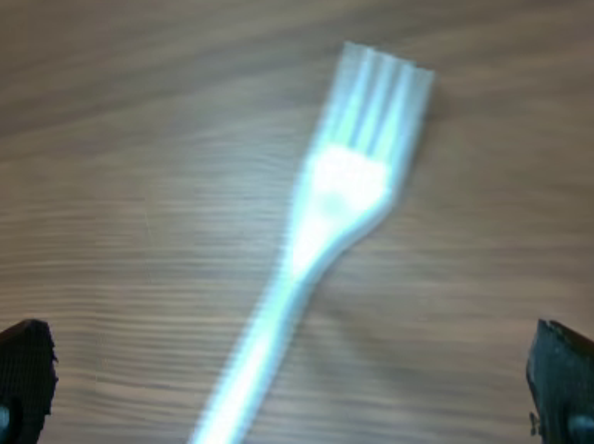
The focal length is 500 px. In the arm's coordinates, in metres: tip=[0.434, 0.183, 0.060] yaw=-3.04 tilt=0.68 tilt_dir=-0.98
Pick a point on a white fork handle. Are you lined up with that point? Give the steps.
White fork handle: at (256, 353)
Spot straight below the gripper: (366, 301)
Offset right in the picture ≈ -0.037 m
Offset up in the picture ≈ -0.019 m
Picture right, in the arm's axes = (cos(yaw), sin(yaw)) = (cos(-3.04), sin(-3.04)) = (-0.995, -0.101)
Picture up, in the arm's axes = (-sin(yaw), cos(yaw)) = (0.101, -0.995)
Move = offset right × picture right + offset up × picture up = -0.037 × (-0.995, -0.101) + (-0.019) × (0.101, -0.995) = (0.035, 0.023) m
New position = tip + move = (0.434, 0.183) + (0.035, 0.023) = (0.469, 0.206) m
Distance to move = √(0.035² + 0.023²) = 0.042 m
Lined up (within 0.02 m)? 0.042 ≥ 0.02, so no
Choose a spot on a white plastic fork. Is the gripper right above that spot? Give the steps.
White plastic fork: at (357, 165)
Spot straight below the gripper: (366, 301)
Offset right in the picture ≈ -0.002 m
Offset up in the picture ≈ 0.043 m
Picture right, in the arm's axes = (cos(yaw), sin(yaw)) = (cos(-3.04), sin(-3.04)) = (-0.995, -0.101)
Picture up, in the arm's axes = (-sin(yaw), cos(yaw)) = (0.101, -0.995)
Move = offset right × picture right + offset up × picture up = -0.002 × (-0.995, -0.101) + 0.043 × (0.101, -0.995) = (0.006, -0.043) m
New position = tip + move = (0.434, 0.183) + (0.006, -0.043) = (0.440, 0.140) m
Distance to move = √(0.006² + (-0.043)²) = 0.043 m
Lined up (within 0.02 m)? 0.043 ≥ 0.02, so no
